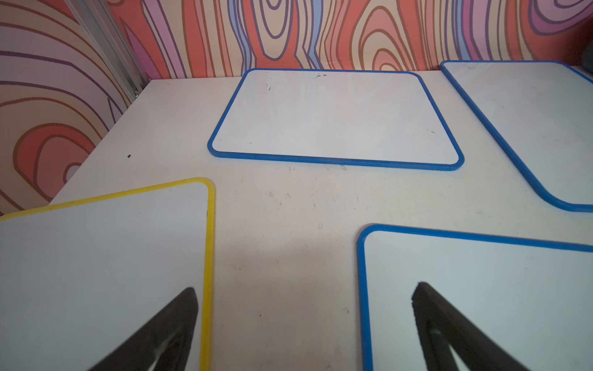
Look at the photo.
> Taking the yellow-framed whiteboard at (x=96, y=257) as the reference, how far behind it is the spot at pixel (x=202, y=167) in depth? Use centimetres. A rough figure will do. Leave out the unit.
6
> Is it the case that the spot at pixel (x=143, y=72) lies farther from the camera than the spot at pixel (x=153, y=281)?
yes
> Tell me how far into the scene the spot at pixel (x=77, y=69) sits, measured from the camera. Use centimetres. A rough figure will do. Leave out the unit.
28
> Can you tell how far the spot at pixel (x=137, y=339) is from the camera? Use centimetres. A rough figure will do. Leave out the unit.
7
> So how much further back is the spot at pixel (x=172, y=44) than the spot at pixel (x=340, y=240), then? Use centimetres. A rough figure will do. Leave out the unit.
20
